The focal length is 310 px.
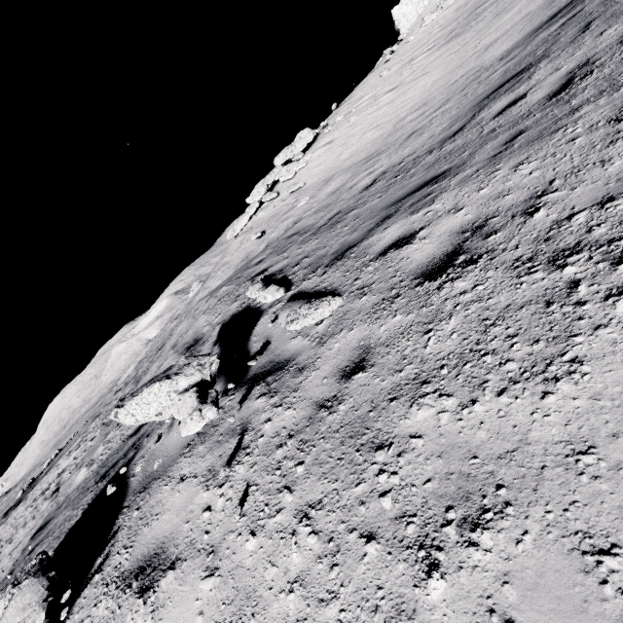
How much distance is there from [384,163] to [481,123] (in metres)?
3.14

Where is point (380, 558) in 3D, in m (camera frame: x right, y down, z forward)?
(0.34, 1.23, 1.55)

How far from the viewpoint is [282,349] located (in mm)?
3873

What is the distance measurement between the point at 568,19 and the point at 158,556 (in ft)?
40.1

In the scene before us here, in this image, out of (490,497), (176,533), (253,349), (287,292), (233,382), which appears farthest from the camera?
(287,292)

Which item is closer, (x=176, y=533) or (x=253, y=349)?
(x=176, y=533)

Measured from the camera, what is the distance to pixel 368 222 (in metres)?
5.66

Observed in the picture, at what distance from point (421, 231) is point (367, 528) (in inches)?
129

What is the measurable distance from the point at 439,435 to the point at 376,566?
29.2 inches

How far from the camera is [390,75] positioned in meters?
19.7

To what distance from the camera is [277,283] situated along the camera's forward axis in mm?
6031

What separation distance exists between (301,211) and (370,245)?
275 inches

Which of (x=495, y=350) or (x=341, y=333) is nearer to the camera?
(x=495, y=350)

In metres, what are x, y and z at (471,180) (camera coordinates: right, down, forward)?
(2.07, -1.70, 4.04)

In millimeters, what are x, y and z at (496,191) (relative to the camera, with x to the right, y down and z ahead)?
(2052, -1330, 3447)

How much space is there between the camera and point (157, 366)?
11320mm

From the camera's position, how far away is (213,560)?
2.16 metres

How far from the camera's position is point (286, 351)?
3771mm

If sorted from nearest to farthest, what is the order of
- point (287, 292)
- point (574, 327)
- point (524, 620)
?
1. point (524, 620)
2. point (574, 327)
3. point (287, 292)

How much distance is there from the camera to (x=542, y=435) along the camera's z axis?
4.96 ft

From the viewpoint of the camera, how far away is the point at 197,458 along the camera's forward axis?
127 inches

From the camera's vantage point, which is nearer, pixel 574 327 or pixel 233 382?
pixel 574 327

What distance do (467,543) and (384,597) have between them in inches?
17.9
